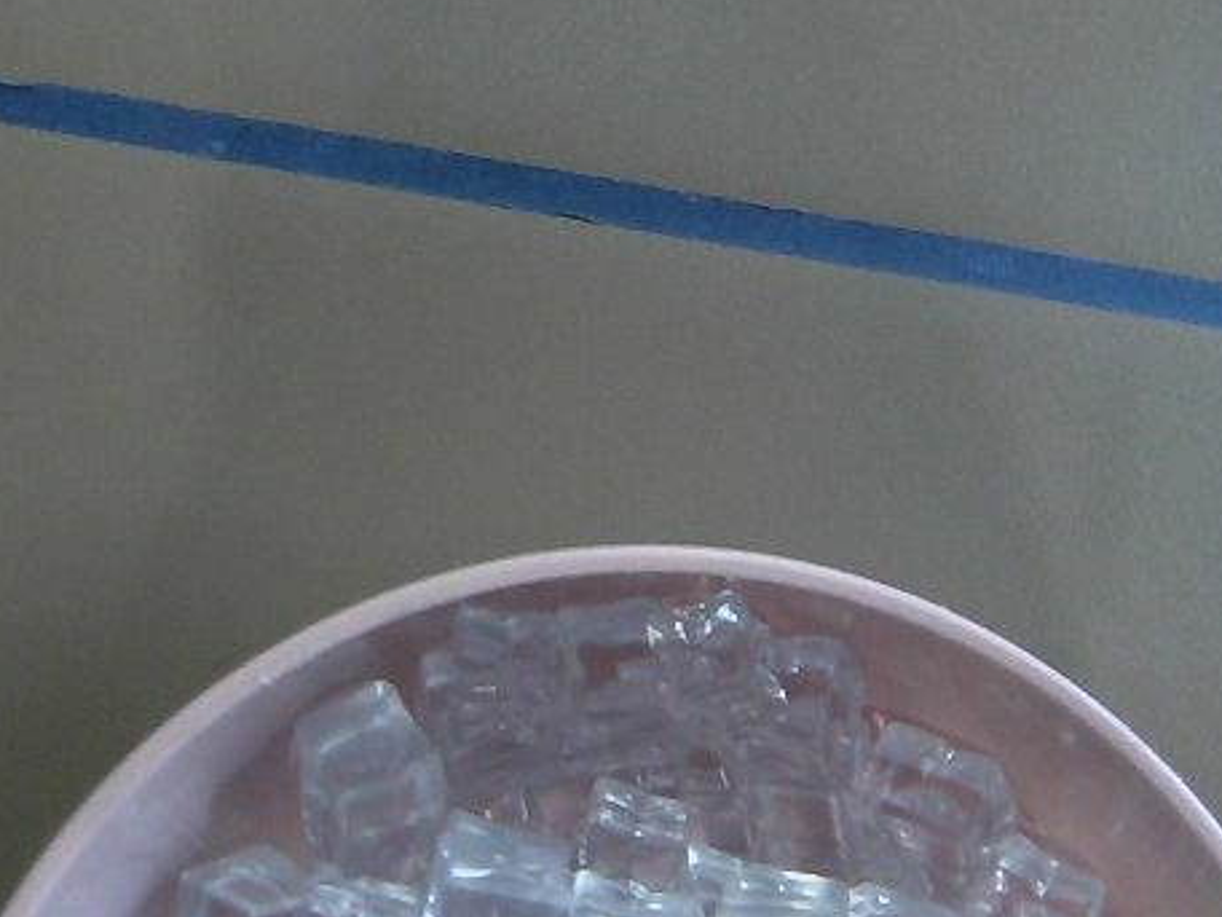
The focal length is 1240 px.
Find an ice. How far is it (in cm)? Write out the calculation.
Location: (371, 765)
Edge pixels: (362, 688), (382, 875)
Size in the image = sqrt((382 - 362)**2 + (875 - 688)**2) = 188 px
Physical size ~ 3.2 cm
Depth = focal length * physical size / size in the image = 1240 * 3.2 / 188 = 21.1 cm
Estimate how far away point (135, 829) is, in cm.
19.1
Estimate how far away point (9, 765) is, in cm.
26.3
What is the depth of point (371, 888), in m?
0.213
